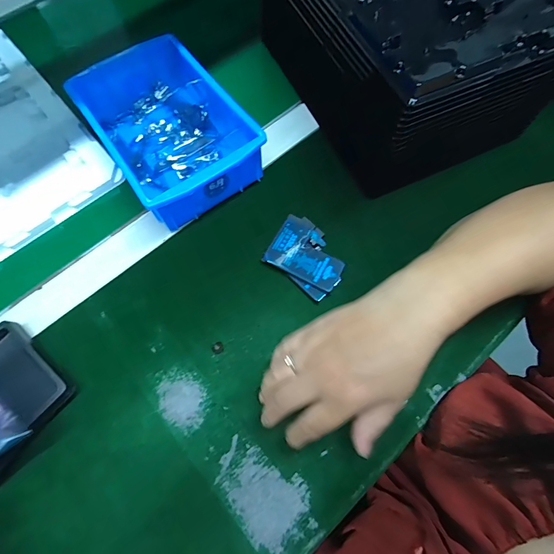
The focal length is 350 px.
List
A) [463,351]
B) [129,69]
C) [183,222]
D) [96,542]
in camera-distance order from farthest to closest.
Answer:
[129,69] > [183,222] > [463,351] > [96,542]

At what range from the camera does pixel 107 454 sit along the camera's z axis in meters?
0.30

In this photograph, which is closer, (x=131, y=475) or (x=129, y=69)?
(x=131, y=475)

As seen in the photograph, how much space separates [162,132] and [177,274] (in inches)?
6.88

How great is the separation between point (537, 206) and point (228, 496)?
13.32 inches

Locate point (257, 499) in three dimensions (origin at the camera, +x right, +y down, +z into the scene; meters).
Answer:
(-0.016, 0.180, 0.284)

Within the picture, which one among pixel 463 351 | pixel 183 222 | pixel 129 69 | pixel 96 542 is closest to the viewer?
pixel 96 542

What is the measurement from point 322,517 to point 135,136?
428mm

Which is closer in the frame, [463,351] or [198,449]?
[198,449]

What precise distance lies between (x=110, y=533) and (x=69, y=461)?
0.07 m

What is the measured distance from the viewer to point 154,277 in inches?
14.14

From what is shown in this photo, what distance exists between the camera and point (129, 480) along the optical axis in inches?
11.40

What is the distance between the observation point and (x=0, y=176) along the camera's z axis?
1.299 feet

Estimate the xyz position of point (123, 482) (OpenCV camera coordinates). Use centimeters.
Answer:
(-12.7, 16.9, 28.9)

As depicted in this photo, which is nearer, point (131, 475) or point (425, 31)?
point (131, 475)

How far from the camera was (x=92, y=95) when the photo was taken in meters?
0.40

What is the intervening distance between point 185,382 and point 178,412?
2.5cm

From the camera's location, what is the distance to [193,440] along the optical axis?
299 millimetres

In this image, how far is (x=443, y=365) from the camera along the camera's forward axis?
32.0 centimetres

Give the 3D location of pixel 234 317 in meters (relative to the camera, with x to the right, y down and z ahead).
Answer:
(-0.042, 0.040, 0.346)

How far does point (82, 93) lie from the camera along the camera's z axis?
1.270 feet

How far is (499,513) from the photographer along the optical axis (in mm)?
225

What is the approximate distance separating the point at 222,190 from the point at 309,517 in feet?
1.00
